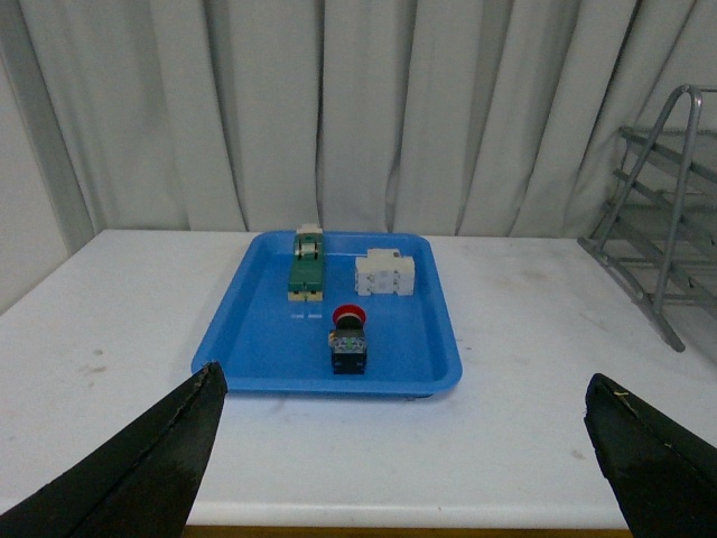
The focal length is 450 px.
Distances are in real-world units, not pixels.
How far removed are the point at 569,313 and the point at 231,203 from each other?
51.9cm

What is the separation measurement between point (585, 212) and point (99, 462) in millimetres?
777

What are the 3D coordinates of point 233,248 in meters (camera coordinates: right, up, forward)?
(-0.196, 0.042, 0.703)

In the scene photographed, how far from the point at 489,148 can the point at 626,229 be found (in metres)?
0.227

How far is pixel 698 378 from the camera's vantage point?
471mm

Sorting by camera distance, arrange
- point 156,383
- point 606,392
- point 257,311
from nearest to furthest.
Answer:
point 606,392 < point 156,383 < point 257,311

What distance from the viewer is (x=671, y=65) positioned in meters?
0.595

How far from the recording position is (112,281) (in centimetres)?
61.3

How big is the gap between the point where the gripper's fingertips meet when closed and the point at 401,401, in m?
0.353

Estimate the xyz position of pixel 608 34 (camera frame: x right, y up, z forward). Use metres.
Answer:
(0.323, 0.311, 0.571)

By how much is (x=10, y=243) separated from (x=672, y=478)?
2.307 feet

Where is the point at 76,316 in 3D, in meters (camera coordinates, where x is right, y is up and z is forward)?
(-0.347, -0.051, 0.546)

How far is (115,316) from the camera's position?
0.547 meters

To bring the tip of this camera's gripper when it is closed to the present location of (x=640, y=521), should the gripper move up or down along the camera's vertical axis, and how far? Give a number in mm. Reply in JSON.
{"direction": "down", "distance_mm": 25}

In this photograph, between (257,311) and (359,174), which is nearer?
(257,311)

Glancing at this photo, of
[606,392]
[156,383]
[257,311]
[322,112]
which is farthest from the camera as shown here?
[322,112]

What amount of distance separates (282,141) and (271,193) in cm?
8.5

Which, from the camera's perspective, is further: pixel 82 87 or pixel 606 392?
pixel 82 87

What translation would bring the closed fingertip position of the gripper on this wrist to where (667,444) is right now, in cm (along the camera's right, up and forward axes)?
(4.4, -0.8, -2.6)

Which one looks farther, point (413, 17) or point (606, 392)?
point (413, 17)

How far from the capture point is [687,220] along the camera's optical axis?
509 mm

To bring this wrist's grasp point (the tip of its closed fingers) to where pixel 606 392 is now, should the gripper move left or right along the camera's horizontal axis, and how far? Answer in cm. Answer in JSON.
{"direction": "right", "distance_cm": 4.3}

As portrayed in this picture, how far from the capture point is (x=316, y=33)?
1.917 feet

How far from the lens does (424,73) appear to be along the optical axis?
60.4 cm

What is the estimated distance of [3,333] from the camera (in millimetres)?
516

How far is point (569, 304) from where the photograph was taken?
1.917 feet

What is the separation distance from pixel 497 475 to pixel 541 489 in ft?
0.114
